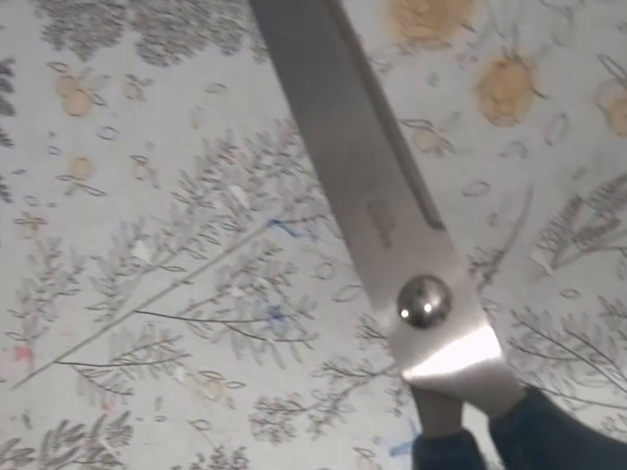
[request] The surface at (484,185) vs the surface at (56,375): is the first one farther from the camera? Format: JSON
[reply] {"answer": false}
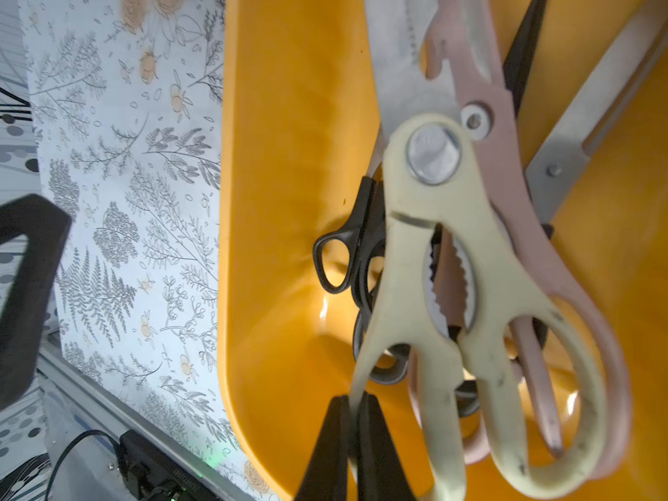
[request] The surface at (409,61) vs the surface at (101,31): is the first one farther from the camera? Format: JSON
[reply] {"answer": false}
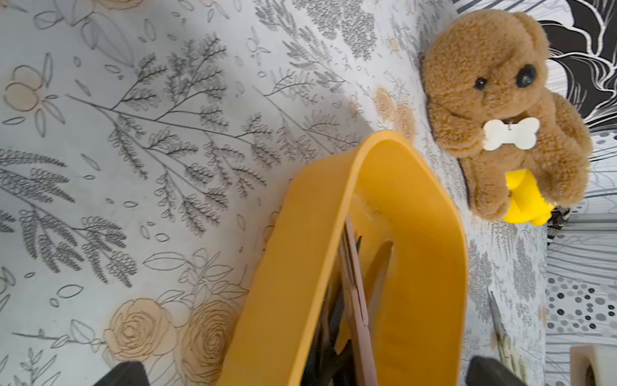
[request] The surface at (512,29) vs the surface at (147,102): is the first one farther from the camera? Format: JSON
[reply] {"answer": true}
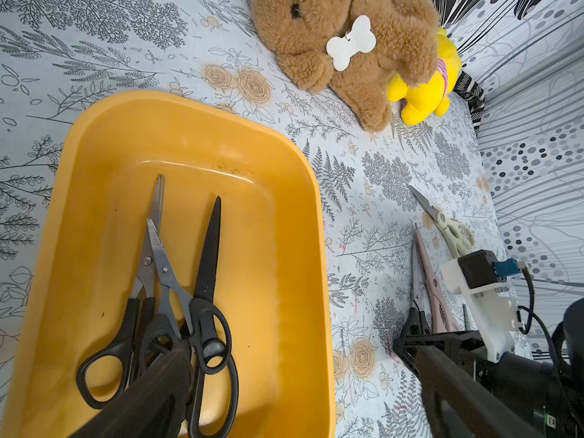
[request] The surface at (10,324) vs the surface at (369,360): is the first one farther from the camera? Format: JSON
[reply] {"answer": false}
